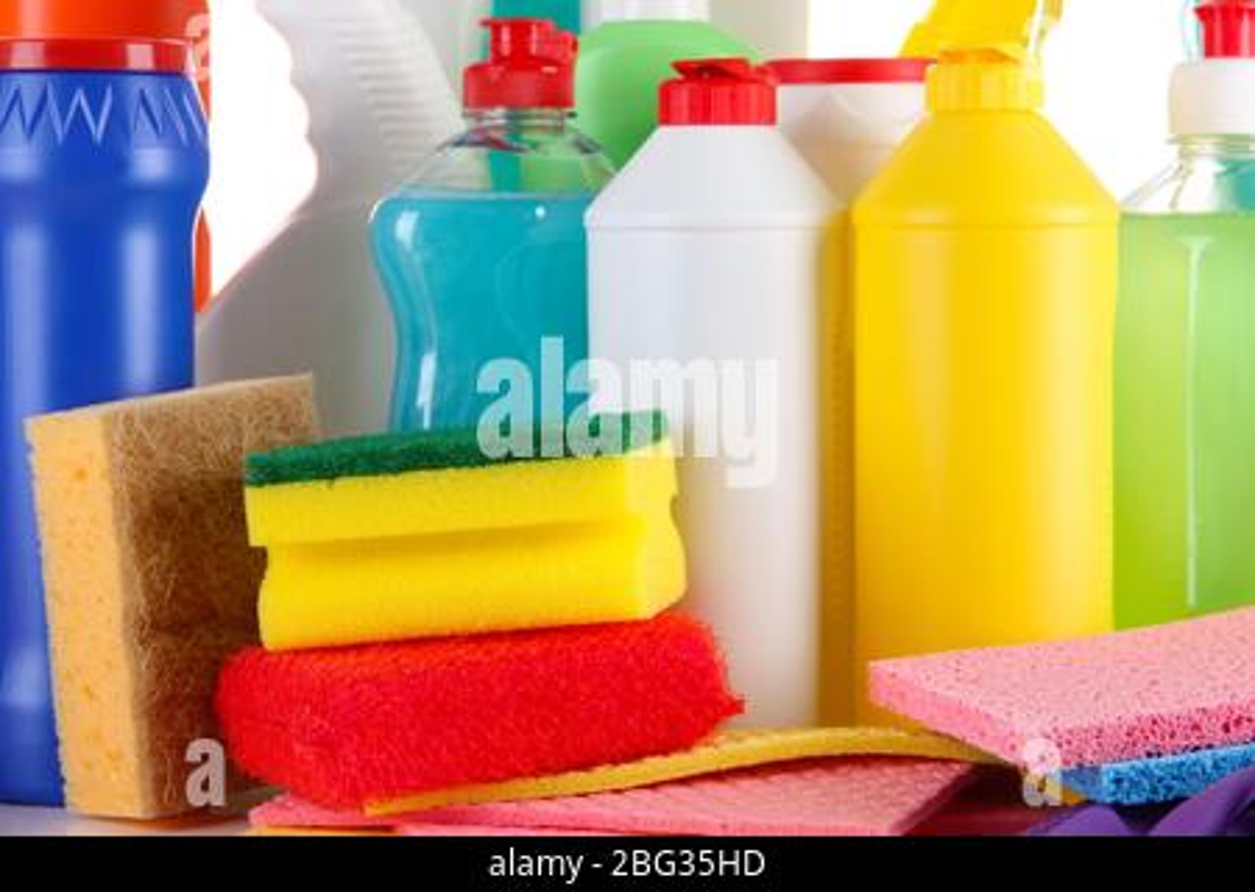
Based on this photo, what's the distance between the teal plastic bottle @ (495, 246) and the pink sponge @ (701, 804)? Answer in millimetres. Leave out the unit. 219
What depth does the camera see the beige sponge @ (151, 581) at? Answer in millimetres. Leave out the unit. 1054
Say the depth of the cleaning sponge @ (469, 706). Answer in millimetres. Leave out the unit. 1011
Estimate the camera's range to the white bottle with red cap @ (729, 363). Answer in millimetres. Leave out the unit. 1084
